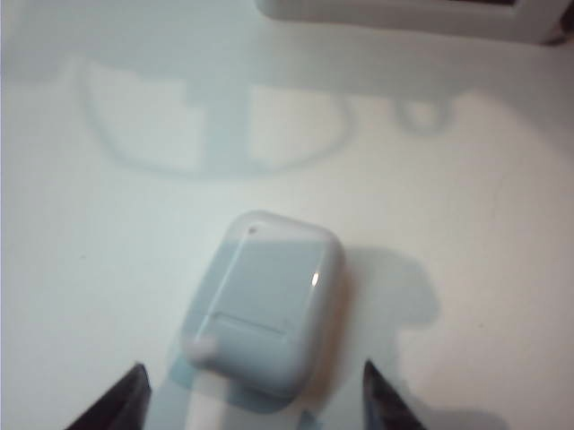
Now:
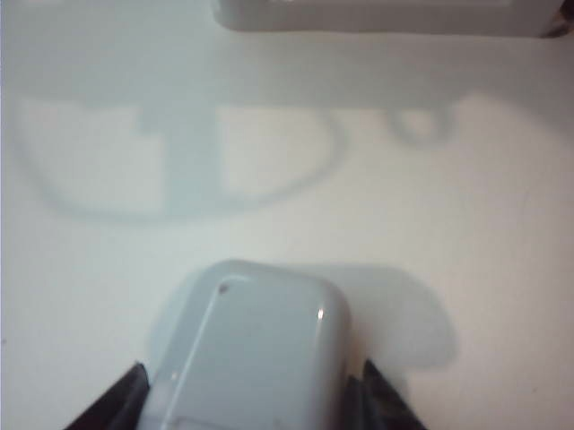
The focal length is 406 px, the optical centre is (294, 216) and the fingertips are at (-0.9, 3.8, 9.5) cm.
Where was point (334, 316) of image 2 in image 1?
[332, 256]
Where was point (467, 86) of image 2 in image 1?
[468, 85]
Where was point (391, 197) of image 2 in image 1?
[389, 176]
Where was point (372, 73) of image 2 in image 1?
[386, 66]
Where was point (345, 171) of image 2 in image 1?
[353, 150]
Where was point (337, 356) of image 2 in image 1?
[333, 283]
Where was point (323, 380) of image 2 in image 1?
[321, 301]
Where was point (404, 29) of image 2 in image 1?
[419, 28]
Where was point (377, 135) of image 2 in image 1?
[384, 122]
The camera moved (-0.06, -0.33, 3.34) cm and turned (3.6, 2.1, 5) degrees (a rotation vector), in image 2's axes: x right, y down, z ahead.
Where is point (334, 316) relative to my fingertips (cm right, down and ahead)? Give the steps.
In image 1: (332, 256)
Lens distortion: small
Without the rotation = (332, 256) rotated by (-3.6, -2.1, -5) degrees = (322, 279)
Disparity in y = 279 - 316 = -37 px
Pixels from centre = 279 - 216 = 63 px
Depth = (focal length * move down - pixels from centre * move ahead) / disparity = (406 * (-0.33) - 63 * 3.34) / (-37) = (-133.98 - 210.42) / (-37) = -344.4 / (-37) = 9.3 cm
Right of the camera = (x - centre x) * depth / focal length = (334 - 294) * 9.3 / 406 = 0.9 cm
Down from the camera = (y - centre y) * depth / focal length = (316 - 216) * 9.3 / 406 = 2.3 cm
Offset = (right, down, depth) - fingertips = (0.9, 2.3, 9.3) - (-0.9, 3.8, 9.5) = (1.8, -1.5, -0.2) cm
Between the fingers? maybe
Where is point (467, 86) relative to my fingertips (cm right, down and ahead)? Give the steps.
In image 1: (468, 85)
Lens distortion: small
Without the rotation = (468, 85) rotated by (-3.6, -2.1, -5) degrees = (437, 101)
Disparity in x = 437 - 467 = -30 px
Pixels from centre = 437 - 294 = 143 px
Depth = (focal length * move right - pixels from centre * move ahead) / disparity = (406 * (-0.06) - 143 * 3.34) / (-30) = (-24.36 - 477.62) / (-30) = -501.98 / (-30) = 16.7 cm
Right of the camera = (x - centre x) * depth / focal length = (467 - 294) * 16.7 / 406 = 7.1 cm
Down from the camera = (y - centre y) * depth / focal length = (86 - 216) * 16.7 / 406 = -5.3 cm
Offset = (right, down, depth) - fingertips = (7.1, -5.3, 16.7) - (-0.9, 3.8, 9.5) = (8.0, -9.1, 7.2) cm
Between the fingers? no
